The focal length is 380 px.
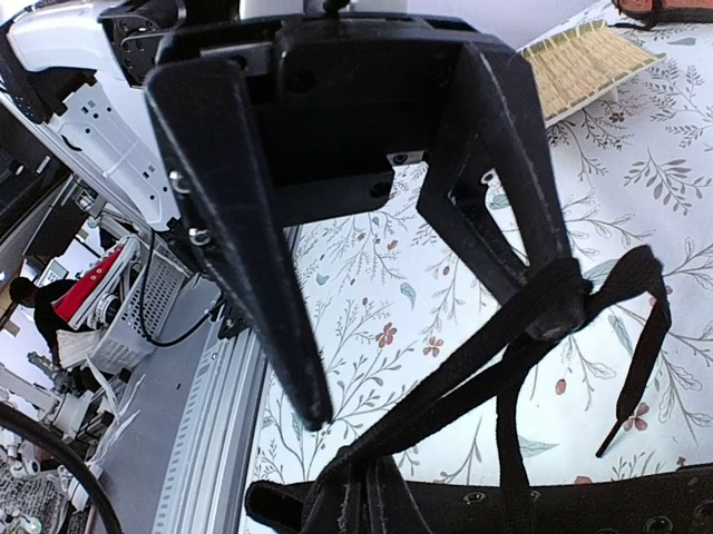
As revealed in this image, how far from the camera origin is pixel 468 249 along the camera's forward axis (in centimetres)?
11.5

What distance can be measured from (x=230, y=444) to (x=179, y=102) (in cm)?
33.0

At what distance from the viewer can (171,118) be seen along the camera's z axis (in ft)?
0.211

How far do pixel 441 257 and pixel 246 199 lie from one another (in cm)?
23.5

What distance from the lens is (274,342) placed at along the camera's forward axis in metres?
0.062

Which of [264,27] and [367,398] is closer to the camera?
[264,27]

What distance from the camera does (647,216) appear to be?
0.576 ft

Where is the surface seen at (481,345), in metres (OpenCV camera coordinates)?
(0.025, 0.017, 0.074)

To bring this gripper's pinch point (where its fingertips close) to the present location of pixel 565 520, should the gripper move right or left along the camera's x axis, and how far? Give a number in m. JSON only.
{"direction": "right", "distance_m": 0.065}

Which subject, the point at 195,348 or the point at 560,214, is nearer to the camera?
the point at 560,214

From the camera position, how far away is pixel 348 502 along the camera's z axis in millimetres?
66

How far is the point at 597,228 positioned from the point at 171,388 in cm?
55.3

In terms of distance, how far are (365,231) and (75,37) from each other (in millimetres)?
321

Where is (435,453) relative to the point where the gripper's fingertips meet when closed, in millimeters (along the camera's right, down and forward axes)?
(40, 49, 91)

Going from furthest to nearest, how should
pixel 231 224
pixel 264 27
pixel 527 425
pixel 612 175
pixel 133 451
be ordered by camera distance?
pixel 133 451 → pixel 612 175 → pixel 527 425 → pixel 264 27 → pixel 231 224

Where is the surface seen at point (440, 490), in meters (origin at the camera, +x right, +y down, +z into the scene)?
(0.032, 0.088, 0.128)

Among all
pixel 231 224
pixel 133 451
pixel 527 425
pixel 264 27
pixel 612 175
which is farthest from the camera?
pixel 133 451

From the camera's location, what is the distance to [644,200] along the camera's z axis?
18.3 centimetres

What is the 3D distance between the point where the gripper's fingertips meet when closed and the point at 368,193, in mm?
85

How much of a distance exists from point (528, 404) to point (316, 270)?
283 millimetres

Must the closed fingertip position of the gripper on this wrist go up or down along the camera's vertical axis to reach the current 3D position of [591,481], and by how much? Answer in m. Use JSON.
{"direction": "down", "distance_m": 0.040}

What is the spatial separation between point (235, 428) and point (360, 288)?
0.179 m

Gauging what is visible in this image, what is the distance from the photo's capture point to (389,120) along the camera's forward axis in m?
0.110

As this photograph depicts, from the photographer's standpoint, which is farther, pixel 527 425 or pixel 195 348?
pixel 195 348

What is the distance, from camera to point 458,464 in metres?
0.171

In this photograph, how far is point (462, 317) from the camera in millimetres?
234

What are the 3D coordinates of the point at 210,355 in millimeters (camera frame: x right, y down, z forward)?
(-194, 118, 462)
